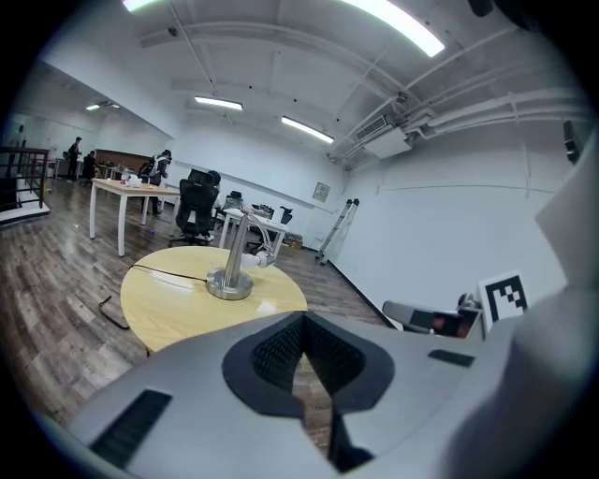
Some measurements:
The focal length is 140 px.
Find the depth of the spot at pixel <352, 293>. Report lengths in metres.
About 2.49 m.
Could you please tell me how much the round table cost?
I'm sorry, but the photo doesn't show the price of the round table, so I can't tell.
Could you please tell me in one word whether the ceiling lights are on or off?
On
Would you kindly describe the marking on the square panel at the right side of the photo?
It has a blocky black-and-white pattern, like a fiducial marker, with a white border.
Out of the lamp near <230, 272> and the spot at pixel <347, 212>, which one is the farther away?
The spot at pixel <347, 212>.
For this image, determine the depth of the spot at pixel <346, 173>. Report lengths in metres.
About 4.40 m.
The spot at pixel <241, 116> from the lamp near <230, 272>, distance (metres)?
About 4.96 m.
